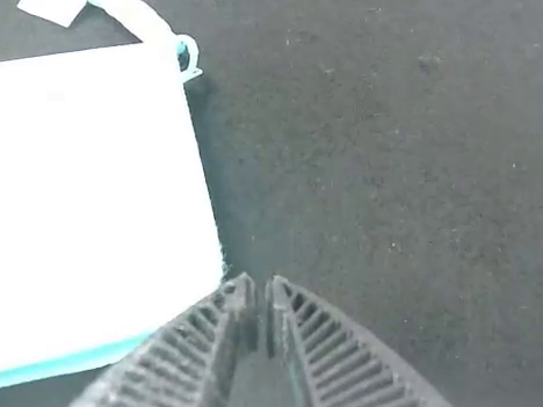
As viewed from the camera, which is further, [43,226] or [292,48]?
[292,48]

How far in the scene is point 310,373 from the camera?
99mm

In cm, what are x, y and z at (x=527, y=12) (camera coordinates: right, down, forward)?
(13.6, -10.2, 27.5)

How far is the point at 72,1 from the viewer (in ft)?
0.888

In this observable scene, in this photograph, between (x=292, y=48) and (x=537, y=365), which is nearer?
(x=537, y=365)

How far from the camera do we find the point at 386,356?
0.319 ft

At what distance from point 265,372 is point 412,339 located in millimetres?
58

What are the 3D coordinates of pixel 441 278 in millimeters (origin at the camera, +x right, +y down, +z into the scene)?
(69, 31, 211)

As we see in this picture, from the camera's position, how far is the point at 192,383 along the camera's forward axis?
92 mm

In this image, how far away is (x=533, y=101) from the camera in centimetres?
25.0

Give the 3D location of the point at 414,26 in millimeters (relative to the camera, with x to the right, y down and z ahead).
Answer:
(74, -92, 269)

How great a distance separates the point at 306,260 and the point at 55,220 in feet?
0.316

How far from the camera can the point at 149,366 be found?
93 mm

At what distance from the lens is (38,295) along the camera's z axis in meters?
0.185

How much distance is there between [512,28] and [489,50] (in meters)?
0.021

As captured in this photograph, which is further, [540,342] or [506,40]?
[506,40]

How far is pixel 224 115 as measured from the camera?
0.244 metres

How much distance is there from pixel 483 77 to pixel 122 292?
195mm

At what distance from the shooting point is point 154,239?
196 millimetres

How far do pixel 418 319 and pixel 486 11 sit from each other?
0.173 meters

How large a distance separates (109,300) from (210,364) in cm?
9.8
